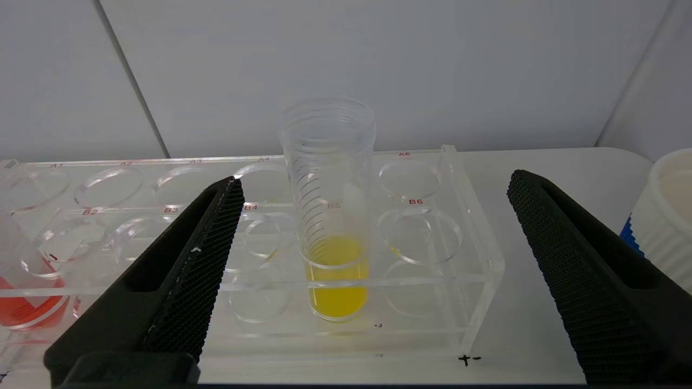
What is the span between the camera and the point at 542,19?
0.255 metres

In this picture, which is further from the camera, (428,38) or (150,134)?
(150,134)

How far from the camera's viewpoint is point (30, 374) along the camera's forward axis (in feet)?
0.572

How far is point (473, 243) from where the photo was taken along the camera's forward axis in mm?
142

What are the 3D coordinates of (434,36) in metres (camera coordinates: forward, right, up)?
(0.260, 0.064, 0.121)

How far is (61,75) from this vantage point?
0.265m

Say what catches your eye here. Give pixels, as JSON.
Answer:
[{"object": "yellow test tube", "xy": [330, 216]}]

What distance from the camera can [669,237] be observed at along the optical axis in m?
0.121

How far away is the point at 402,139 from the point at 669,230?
218 millimetres

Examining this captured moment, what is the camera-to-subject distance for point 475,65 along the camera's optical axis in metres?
0.276

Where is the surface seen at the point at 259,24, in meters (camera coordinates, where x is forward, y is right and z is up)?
(0.247, -0.063, 0.124)

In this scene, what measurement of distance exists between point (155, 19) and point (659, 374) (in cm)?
30.3

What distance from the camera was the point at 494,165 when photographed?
0.961 feet

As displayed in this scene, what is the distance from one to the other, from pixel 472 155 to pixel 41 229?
0.297 m

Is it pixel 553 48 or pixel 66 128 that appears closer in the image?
pixel 553 48

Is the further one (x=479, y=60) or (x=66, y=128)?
(x=66, y=128)

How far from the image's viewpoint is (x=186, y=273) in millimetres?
82

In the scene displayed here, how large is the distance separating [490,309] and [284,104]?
215 millimetres
